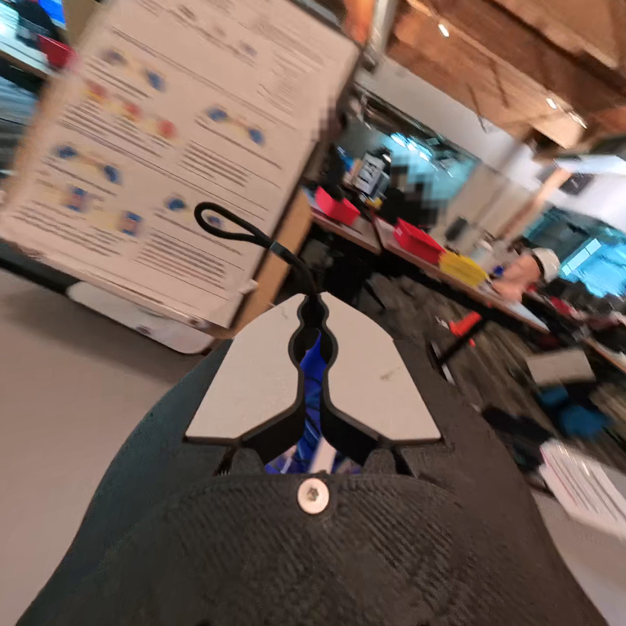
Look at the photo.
Input: Can you tell how much farther the camera is from the spot at <203, 291> than from the spot at <385, 425>?
Output: 27.7 cm.
Input: I want to know how far the spot at <206, 101> is from the camera.
Output: 33.1 cm.
Input: The spot at <567, 340> is how far from the camera?
Output: 302.5 cm.
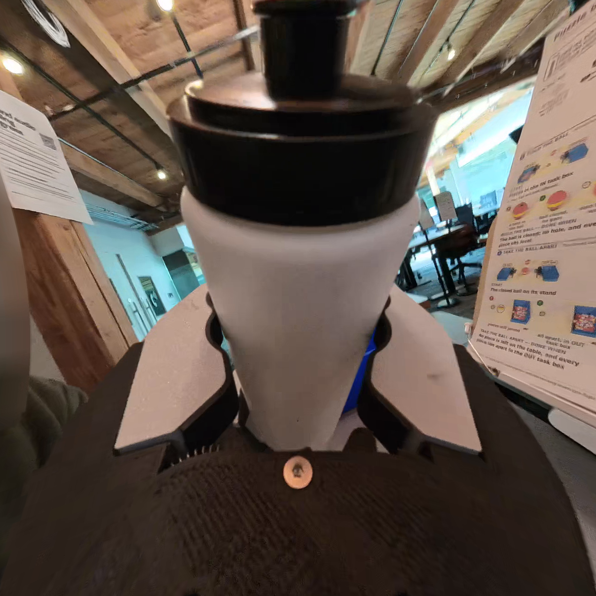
Input: Can you tell how much farther the camera is from the spot at <202, 77> than from the spot at <375, 277>?
Output: 277.3 cm.
Input: I want to know how far the spot at <182, 458> is from the camera.
Output: 6.3 cm.
Input: The black cap @ <300, 168> is how far from the camera?
Output: 4.7 cm.
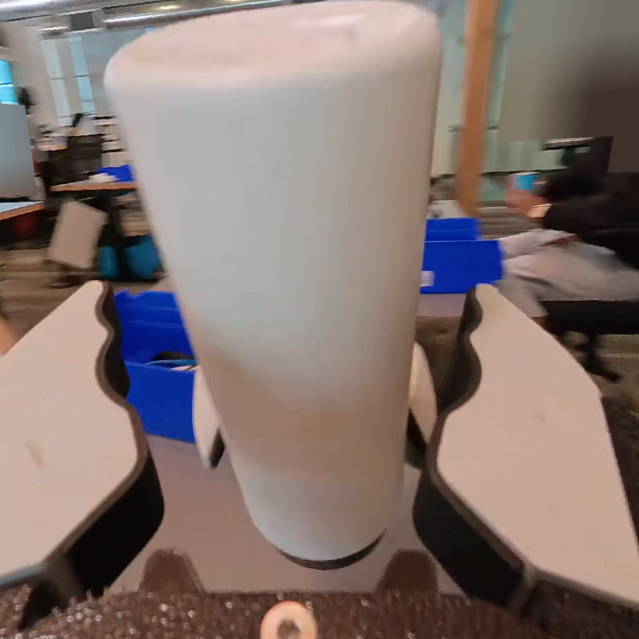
Input: Can you tell how much farther the camera is from the spot at <622, 204> than from the spot at <49, 452>?
Output: 122.7 cm.
Input: I want to know how far the white bottle @ <278, 242> is from the camera.
Output: 9.6 cm.
Input: The spot at <422, 434> is how far from the camera?
Output: 19.0 cm.
